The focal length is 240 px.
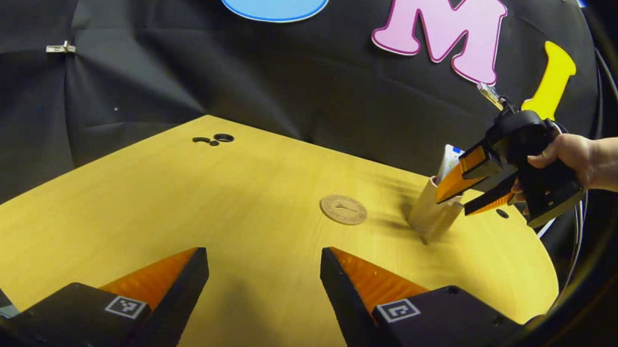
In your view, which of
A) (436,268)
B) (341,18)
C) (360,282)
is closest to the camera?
(360,282)

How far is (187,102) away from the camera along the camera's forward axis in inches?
23.68

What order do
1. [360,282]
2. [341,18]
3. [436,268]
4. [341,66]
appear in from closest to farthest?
[360,282], [436,268], [341,18], [341,66]

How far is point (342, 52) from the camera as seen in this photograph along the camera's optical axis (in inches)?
19.12

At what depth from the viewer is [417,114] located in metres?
0.560

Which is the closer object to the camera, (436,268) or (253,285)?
(253,285)

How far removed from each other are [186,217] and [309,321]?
219 mm

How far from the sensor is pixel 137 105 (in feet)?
1.797

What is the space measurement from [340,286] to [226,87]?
0.619m

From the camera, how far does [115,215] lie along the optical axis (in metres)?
0.244

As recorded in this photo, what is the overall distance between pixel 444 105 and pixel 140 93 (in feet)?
2.775

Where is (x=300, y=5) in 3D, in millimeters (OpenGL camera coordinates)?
(0, 423, -416)

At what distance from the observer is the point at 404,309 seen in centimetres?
7.9

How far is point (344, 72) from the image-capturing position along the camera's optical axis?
52.1cm

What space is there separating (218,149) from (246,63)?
26.4cm

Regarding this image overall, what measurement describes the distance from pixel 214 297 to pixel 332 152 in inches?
20.62

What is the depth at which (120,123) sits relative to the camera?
0.543 metres

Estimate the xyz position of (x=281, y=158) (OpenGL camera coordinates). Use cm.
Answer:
(-6.2, 3.9, -54.2)

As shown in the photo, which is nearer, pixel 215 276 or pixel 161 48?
pixel 215 276

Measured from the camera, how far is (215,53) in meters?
0.511

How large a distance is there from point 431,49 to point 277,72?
39.1 centimetres

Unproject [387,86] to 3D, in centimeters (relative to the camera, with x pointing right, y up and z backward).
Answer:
(19.8, 23.1, -52.7)

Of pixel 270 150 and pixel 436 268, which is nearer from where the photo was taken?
pixel 436 268
